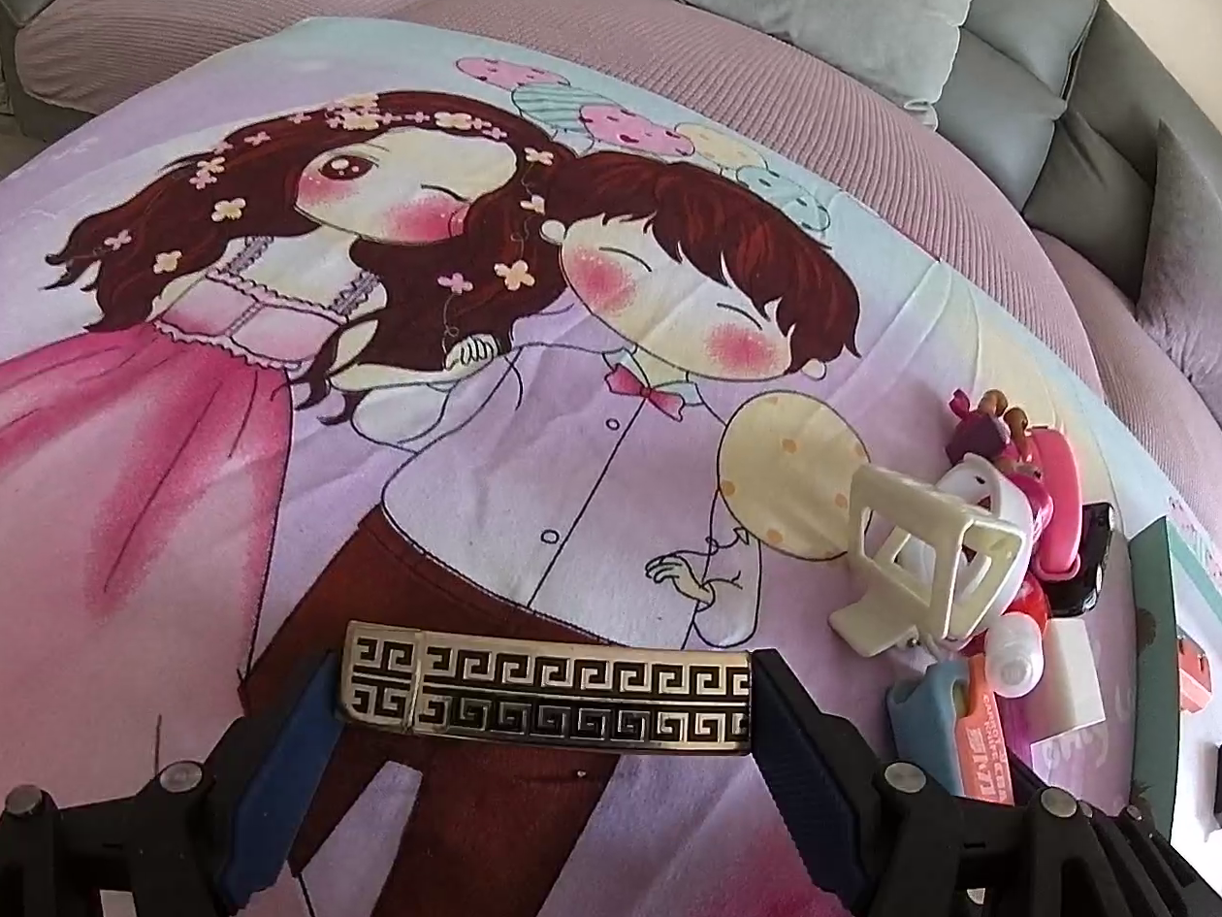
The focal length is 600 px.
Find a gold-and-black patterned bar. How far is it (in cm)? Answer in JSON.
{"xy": [406, 679], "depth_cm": 10.3}
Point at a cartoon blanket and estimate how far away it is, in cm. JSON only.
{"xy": [374, 320], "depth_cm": 16.8}
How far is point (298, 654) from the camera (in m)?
0.12
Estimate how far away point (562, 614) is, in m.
0.14
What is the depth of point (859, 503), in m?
0.16
